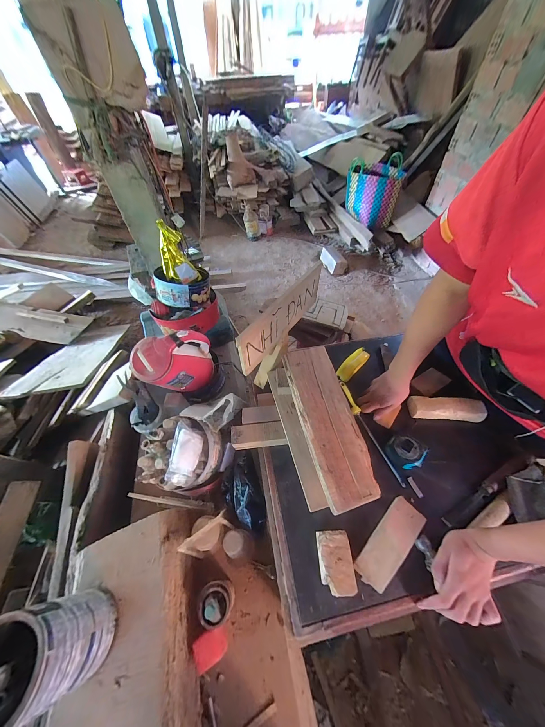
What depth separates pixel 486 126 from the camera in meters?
1.345

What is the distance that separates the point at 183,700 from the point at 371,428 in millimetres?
616

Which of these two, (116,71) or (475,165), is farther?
(475,165)

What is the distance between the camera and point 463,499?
0.528 meters

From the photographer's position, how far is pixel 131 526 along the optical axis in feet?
1.802

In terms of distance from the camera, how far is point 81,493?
2.247 feet

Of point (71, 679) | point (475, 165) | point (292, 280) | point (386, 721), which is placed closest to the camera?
point (71, 679)

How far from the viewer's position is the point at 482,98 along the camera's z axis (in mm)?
1370

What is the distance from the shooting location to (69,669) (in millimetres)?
359

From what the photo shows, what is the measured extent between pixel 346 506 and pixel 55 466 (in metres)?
1.469

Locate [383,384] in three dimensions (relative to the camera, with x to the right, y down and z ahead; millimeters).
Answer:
(278, 50, 597)

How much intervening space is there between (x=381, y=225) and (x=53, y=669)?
2729mm

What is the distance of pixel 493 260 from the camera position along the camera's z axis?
24.3 centimetres

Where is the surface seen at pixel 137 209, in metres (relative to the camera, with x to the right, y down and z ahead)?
(-0.517, -0.591, 0.918)

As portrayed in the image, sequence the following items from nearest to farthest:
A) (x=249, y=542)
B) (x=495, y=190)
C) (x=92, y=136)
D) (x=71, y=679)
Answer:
(x=495, y=190) < (x=71, y=679) < (x=249, y=542) < (x=92, y=136)

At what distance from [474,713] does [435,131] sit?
3.268 metres

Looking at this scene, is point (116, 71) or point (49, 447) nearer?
point (116, 71)

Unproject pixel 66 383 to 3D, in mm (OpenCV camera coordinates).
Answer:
(-979, 90, 1150)

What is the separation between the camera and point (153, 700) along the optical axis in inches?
16.07

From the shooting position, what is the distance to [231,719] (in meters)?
0.471

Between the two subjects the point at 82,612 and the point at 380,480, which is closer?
the point at 82,612

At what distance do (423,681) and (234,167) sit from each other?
340.1cm

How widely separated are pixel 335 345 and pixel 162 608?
74.5cm
